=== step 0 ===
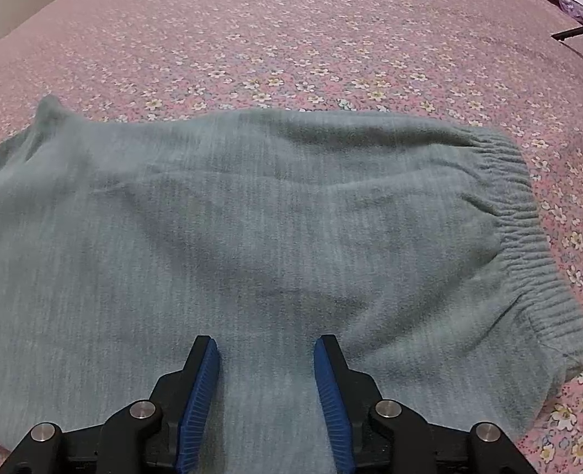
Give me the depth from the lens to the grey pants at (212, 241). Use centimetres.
12.5
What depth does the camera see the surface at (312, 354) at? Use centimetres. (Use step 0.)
10.8
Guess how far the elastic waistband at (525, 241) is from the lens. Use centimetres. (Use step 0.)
11.9
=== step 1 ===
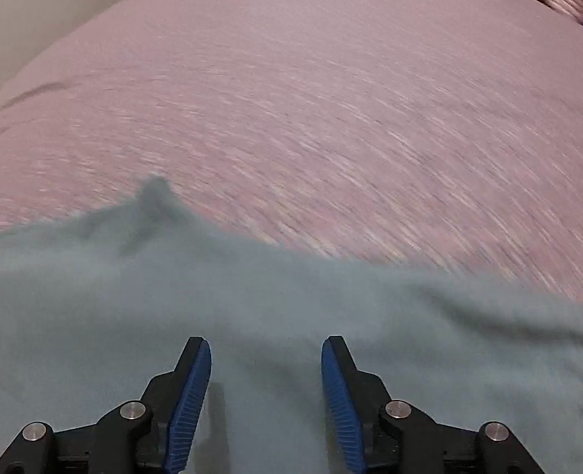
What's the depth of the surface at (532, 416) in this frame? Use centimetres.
11.1
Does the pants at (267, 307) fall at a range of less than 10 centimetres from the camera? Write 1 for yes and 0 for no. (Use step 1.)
0
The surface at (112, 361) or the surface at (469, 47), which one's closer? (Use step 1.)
surface at (112, 361)
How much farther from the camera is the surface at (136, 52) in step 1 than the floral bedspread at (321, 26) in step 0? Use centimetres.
13.9
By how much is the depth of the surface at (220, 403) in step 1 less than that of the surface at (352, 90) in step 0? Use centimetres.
6.2
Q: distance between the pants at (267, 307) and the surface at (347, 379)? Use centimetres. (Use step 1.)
7.3
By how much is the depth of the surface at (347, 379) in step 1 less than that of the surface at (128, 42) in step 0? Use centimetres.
18.6
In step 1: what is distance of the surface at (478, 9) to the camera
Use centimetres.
43.5
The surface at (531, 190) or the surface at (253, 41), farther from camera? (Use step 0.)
surface at (253, 41)
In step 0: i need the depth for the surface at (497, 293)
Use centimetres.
11.1
